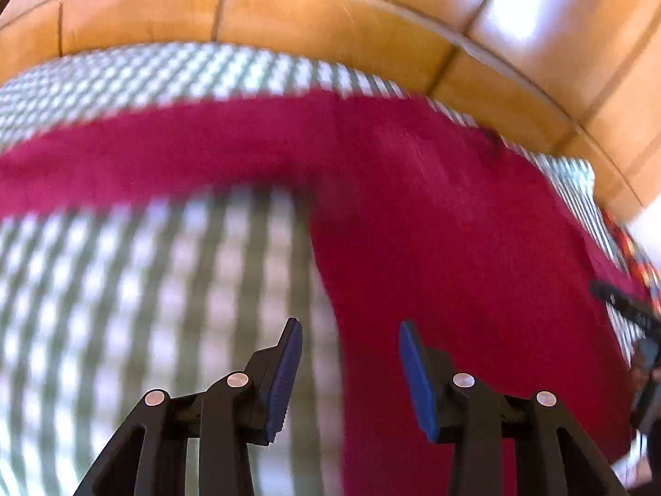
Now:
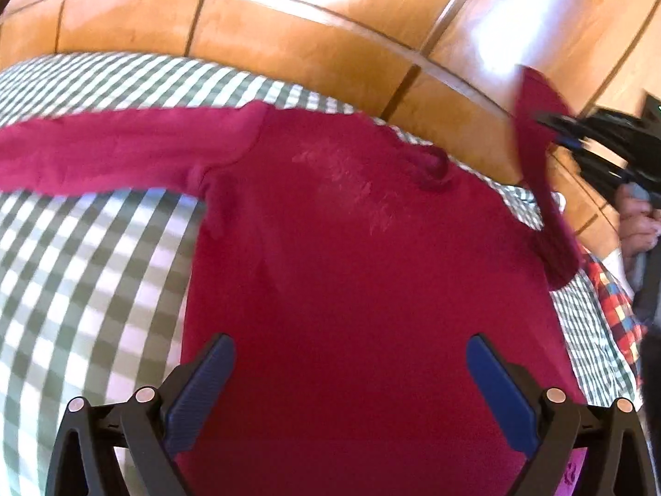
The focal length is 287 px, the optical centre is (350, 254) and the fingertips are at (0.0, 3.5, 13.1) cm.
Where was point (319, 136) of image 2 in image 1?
[389, 123]
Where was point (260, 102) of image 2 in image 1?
[319, 87]
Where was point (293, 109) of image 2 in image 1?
[355, 95]
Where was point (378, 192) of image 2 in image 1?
[454, 179]
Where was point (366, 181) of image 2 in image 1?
[440, 166]
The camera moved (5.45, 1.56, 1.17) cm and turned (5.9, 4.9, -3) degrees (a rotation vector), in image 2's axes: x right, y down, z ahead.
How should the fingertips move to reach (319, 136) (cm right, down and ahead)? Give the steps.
Match in image 1: (389, 123)
Lens distortion: too large to triangulate
Depth by eye ≈ 27.3 cm
Right of the camera ≈ -3.1 cm
Down from the camera ≈ -12.0 cm
From the fingertips = (right, down, depth) - fingertips = (-3.1, -12.0, 27.3) - (0.0, 3.5, 13.1) = (-3.1, -15.5, 14.2) cm
Between the fingers? no
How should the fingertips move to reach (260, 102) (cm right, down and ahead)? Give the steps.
Match in image 1: (319, 87)
Lens distortion: too large to triangulate
Depth by eye ≈ 27.1 cm
Right of the camera ≈ -9.8 cm
Down from the camera ≈ -16.6 cm
From the fingertips = (right, down, depth) - fingertips = (-9.8, -16.6, 27.1) - (0.0, 3.5, 13.1) = (-9.8, -20.1, 14.0) cm
Between the fingers? no
